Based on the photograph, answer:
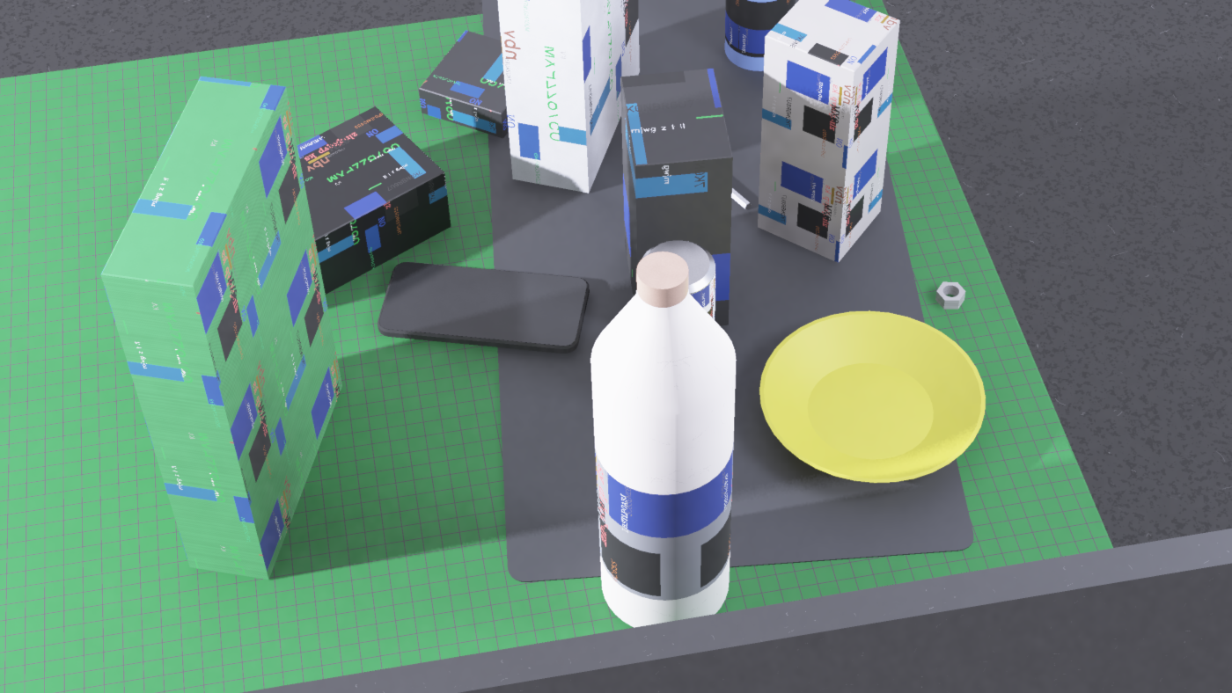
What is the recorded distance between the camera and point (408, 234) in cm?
163.4

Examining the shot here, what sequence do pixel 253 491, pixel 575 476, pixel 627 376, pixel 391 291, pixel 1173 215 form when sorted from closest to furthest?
1. pixel 627 376
2. pixel 253 491
3. pixel 575 476
4. pixel 391 291
5. pixel 1173 215

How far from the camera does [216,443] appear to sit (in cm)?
132.7

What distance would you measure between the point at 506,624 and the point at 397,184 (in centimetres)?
38.6

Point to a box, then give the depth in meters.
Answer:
(677, 170), 1.454 meters

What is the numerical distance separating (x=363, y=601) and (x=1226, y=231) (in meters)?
1.444

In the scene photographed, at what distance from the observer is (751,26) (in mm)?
1743

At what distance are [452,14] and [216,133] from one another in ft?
5.040

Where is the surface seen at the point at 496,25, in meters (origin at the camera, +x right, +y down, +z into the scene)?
(-0.105, -0.284, 1.826)

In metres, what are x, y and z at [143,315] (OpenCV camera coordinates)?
(-0.285, -0.019, 1.243)

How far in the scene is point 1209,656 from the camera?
1.076 metres

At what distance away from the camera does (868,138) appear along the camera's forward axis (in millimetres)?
1562

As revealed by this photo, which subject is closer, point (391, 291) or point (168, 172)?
point (168, 172)

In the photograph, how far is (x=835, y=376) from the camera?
1541mm

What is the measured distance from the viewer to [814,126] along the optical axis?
1.537 m

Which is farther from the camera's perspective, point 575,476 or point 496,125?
point 496,125

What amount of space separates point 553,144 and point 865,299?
0.279 m

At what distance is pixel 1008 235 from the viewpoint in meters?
2.502
